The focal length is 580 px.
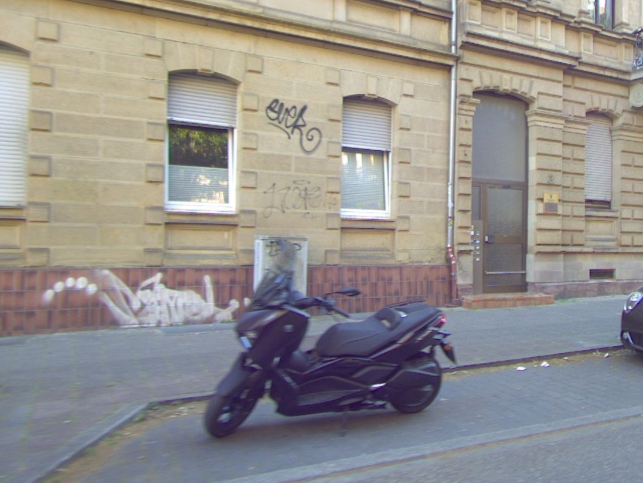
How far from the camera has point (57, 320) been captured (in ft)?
26.5

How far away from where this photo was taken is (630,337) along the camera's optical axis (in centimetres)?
683

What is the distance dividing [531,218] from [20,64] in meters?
9.08

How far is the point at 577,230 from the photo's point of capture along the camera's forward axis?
39.4 ft

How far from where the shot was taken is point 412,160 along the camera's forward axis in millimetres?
10404

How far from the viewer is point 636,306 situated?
256 inches

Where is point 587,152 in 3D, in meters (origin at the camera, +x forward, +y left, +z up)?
(12.45, -5.97, 1.91)

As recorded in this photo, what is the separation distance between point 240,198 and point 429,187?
354 centimetres

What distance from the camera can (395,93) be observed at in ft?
33.8

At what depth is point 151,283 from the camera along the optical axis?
8520mm

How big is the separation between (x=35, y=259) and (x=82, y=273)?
588mm

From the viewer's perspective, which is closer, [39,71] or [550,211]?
[39,71]

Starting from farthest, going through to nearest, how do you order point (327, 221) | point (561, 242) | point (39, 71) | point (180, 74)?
point (561, 242) → point (327, 221) → point (180, 74) → point (39, 71)

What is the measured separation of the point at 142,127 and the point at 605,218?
9.93 metres

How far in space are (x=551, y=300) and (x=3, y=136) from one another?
9334 mm

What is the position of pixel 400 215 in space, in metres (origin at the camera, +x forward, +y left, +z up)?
(10.27, -1.43, 0.45)

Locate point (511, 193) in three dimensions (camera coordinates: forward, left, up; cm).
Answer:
(1174, -400, 97)

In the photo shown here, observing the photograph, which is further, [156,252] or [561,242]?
[561,242]

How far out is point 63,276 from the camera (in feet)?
26.5

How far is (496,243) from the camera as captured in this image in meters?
11.4

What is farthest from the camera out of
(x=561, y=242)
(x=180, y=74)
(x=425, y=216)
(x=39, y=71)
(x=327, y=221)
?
(x=561, y=242)

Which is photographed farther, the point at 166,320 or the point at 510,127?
the point at 510,127

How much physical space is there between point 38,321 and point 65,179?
1.85 meters
